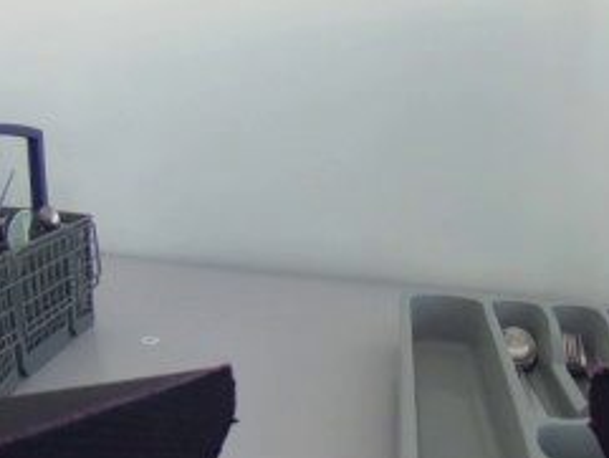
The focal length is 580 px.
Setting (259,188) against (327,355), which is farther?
(259,188)

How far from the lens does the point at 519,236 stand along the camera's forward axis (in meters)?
0.772

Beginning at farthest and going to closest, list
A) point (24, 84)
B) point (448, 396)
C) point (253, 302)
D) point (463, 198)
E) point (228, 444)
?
1. point (24, 84)
2. point (463, 198)
3. point (253, 302)
4. point (448, 396)
5. point (228, 444)

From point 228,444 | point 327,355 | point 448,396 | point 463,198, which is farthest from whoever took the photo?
point 463,198

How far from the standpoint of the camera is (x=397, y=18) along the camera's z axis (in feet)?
2.421

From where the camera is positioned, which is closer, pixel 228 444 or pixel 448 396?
pixel 228 444

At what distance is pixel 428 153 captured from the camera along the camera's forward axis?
2.523ft

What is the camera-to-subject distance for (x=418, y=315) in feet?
1.925

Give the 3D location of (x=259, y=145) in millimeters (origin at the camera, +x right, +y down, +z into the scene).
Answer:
(-66, -116, 804)

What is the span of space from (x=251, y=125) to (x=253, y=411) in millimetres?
452

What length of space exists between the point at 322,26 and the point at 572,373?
1.787ft

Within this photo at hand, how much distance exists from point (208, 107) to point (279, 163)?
0.430 ft

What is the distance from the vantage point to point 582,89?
2.346 ft

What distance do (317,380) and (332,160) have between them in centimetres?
36.4

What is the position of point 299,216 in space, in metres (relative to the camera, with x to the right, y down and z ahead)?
(-0.007, -0.018, 0.815)

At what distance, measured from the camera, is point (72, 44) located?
81.9 centimetres

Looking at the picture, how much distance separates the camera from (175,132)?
32.27 inches

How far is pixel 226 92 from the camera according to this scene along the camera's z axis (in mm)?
796

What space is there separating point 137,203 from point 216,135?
163 mm

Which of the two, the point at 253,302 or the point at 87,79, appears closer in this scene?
the point at 253,302

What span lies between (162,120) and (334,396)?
507mm

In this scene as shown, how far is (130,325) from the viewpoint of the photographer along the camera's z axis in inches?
24.01

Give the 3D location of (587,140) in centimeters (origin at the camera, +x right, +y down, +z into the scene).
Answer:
(39.2, -12.7, 72.9)
